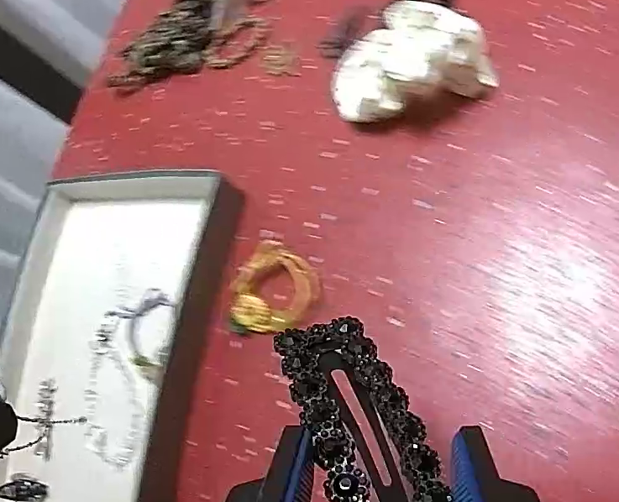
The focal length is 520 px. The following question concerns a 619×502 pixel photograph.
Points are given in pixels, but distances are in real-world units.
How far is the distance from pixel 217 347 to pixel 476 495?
25.1 cm

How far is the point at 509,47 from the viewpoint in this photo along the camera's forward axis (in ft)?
0.997

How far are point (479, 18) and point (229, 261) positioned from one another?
23.9cm

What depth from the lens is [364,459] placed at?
0.116 m

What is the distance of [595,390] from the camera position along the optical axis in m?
0.212

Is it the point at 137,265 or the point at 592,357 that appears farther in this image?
the point at 137,265

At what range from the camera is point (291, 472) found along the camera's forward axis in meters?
0.094

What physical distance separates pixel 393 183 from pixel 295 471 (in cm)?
23.0

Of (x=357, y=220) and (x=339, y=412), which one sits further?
(x=357, y=220)

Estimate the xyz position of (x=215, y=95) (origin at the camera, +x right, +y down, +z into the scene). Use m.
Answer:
(-0.079, -0.128, 0.408)

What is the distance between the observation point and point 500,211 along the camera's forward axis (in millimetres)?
267

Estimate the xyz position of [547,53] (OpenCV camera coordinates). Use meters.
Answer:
(0.146, -0.132, 0.290)

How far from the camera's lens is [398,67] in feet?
0.899

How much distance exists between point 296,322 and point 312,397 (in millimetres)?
167

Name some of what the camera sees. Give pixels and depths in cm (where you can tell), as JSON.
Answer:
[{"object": "yellow bracelet", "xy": [276, 291]}, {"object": "black beaded hair clip", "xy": [373, 447], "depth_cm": 11.9}]

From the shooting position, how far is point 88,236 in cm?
41.3

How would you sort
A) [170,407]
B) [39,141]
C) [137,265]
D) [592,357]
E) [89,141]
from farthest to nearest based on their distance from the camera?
1. [39,141]
2. [89,141]
3. [137,265]
4. [170,407]
5. [592,357]

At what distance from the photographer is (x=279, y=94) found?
0.374 meters
